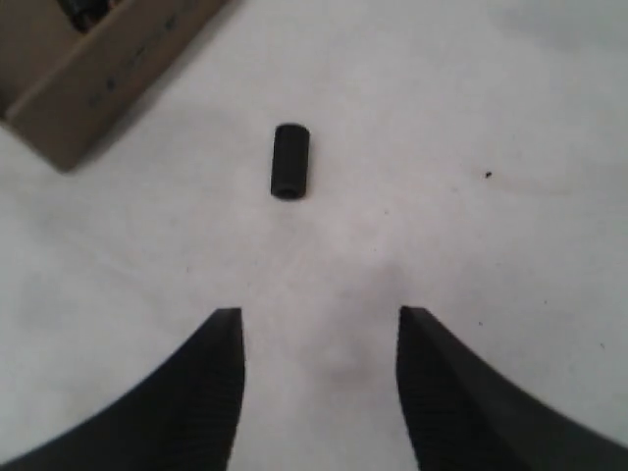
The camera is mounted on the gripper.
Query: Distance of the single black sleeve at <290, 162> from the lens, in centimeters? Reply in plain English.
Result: From the viewpoint of this photo, the single black sleeve at <290, 162> is 23.6 centimeters away.
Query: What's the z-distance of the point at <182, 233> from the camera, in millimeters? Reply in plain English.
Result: From the lens, the point at <182, 233> is about 238 millimeters away.
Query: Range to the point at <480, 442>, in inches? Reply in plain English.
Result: The point at <480, 442> appears at a camera distance of 2.6 inches.
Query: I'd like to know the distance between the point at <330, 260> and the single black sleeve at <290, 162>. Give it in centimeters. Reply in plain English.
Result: Straight-line distance, the point at <330, 260> to the single black sleeve at <290, 162>: 5.2 centimeters.
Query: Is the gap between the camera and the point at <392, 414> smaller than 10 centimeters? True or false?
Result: False
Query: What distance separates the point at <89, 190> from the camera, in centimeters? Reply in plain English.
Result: From where the picture was taken, the point at <89, 190> is about 24.3 centimeters away.
